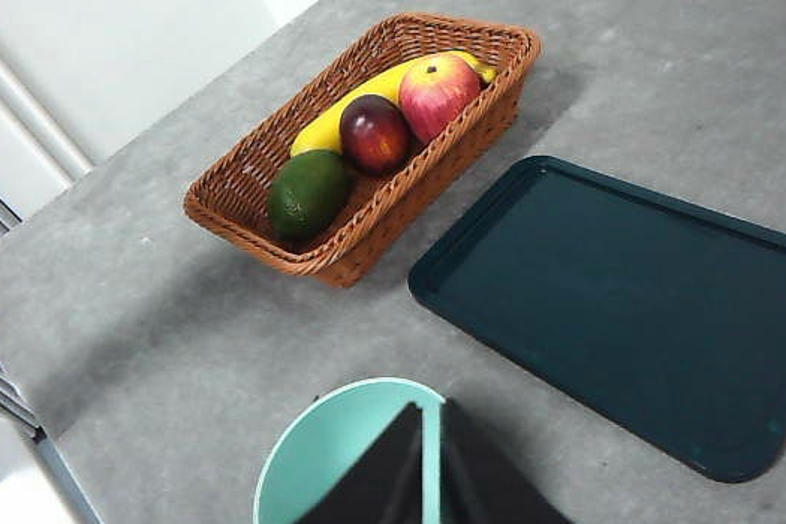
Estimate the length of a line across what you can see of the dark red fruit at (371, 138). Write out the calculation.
Physical span ~ 5.8 cm
Edges: (350, 160), (399, 111)
Span in the image = sqrt((399 - 350)**2 + (160 - 111)**2) = 69 px
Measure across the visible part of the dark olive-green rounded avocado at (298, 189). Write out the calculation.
Physical span ~ 6.0 cm
Edges: (277, 172), (334, 217)
Span in the image = sqrt((334 - 277)**2 + (217 - 172)**2) = 73 px
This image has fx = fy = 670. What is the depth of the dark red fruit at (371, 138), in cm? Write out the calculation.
Depth = focal length * physical span / span in the image = 670 * 5.8 / 69 = 56.3 cm
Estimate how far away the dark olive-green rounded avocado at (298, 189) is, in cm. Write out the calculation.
Depth = focal length * physical span / span in the image = 670 * 6.0 / 73 = 55.1 cm
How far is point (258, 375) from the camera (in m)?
0.49
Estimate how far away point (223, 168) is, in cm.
57.3
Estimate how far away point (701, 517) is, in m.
0.34
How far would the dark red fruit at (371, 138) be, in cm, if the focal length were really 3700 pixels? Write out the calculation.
Depth = focal length * physical span / span in the image = 3700 * 5.8 / 69 = 311.0 cm
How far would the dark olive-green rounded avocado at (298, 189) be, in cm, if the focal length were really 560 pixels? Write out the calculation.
Depth = focal length * physical span / span in the image = 560 * 6.0 / 73 = 46.0 cm
